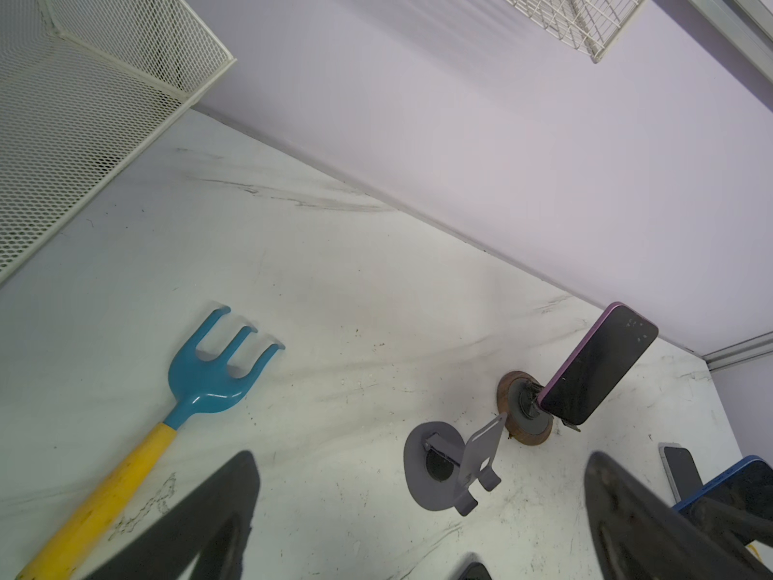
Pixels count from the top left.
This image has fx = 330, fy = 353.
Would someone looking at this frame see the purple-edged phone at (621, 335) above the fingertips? Yes.
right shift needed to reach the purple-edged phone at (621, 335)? Yes
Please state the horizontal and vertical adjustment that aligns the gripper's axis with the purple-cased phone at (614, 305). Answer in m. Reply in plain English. The sideways and vertical offset from the gripper's axis to the purple-cased phone at (614, 305) is 0.205 metres right and 0.089 metres down.
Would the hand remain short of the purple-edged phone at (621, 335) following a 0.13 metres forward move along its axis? Yes
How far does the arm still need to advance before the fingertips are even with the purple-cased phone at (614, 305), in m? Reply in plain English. Looks like 0.243 metres.
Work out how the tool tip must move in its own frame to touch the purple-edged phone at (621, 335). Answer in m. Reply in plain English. Go 0.218 metres right, 0.122 metres down and 0.237 metres forward.
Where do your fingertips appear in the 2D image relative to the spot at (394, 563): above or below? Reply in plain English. In the 2D image, the fingertips are above the spot at (394, 563).
